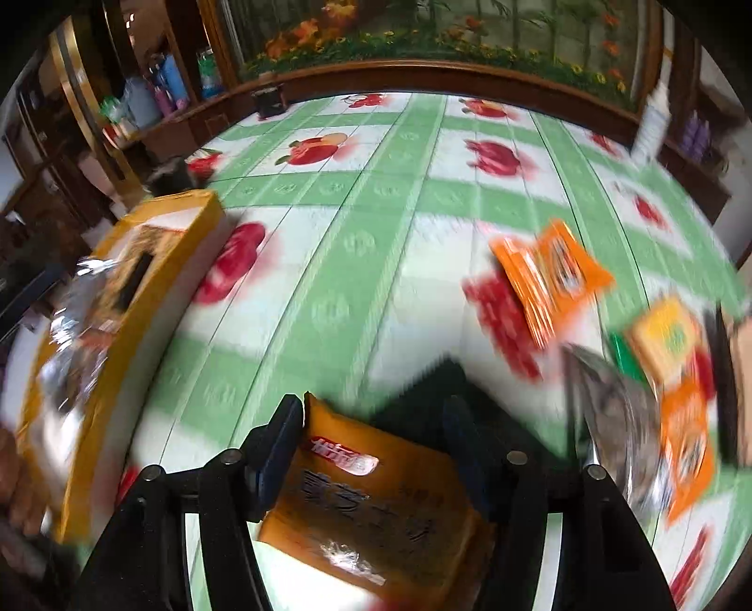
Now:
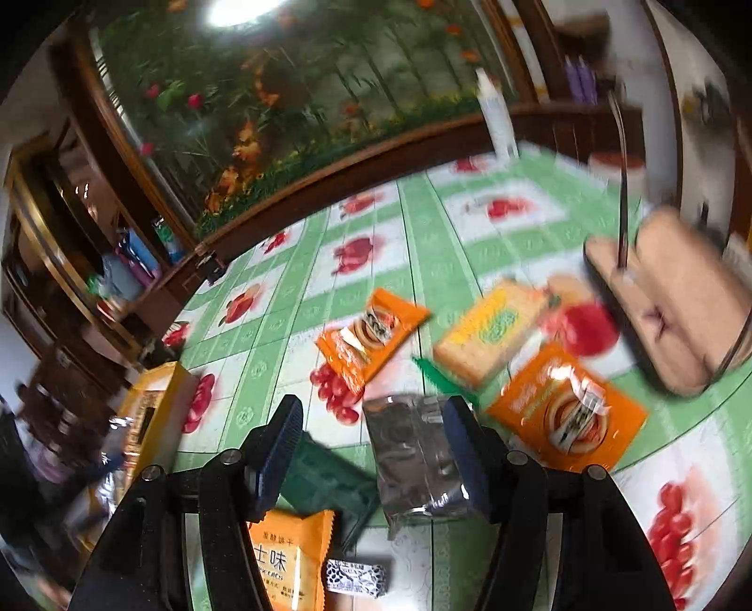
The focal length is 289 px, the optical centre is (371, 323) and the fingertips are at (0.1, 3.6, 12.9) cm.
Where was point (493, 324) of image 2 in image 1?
[672, 335]
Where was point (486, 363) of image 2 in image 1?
[667, 371]
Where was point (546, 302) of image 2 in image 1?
[698, 338]
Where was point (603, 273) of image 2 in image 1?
[729, 341]
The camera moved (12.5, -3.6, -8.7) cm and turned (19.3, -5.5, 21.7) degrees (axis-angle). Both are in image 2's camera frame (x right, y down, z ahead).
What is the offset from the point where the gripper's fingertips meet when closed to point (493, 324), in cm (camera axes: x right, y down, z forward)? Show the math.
In image 1: (672, 335)
Lens distortion: too large to triangulate
Depth ≈ 18.5 cm
Right of the camera ≈ 8.4 cm
Down from the camera ≈ 0.0 cm
From the fingertips = (right, down, depth) − fingertips = (8.4, 0.0, 18.5) − (0.1, 3.6, 12.9) = (8.3, -3.6, 5.6) cm
Would the fingertips close on that exact spot? no
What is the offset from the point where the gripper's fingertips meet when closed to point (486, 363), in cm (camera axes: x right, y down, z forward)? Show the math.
In image 1: (667, 371)
Lens distortion: too large to triangulate
Depth ≈ 16.9 cm
Right of the camera ≈ 7.2 cm
Down from the camera ≈ 2.4 cm
From the fingertips = (right, down, depth) − fingertips = (7.2, 2.4, 16.9) − (0.1, 3.6, 12.9) = (7.1, -1.2, 4.0) cm
Would the fingertips close on that exact spot? no
